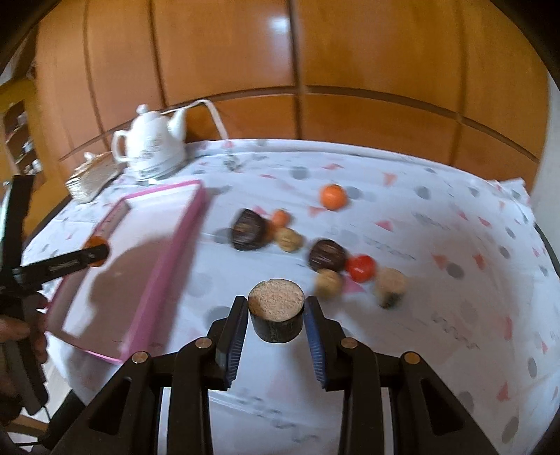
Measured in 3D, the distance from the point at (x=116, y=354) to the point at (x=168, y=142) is 44.5 centimetres.
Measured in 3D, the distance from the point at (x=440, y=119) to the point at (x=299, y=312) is 52.4 centimetres.
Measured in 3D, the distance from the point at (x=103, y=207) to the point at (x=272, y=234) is 45.4 centimetres.
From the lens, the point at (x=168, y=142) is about 41.8 centimetres away.
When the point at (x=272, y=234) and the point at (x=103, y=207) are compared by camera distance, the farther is the point at (x=103, y=207).
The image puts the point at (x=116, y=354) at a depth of 15.1 centimetres.
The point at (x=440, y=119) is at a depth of 31.7 centimetres.
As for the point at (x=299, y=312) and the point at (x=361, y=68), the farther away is the point at (x=361, y=68).
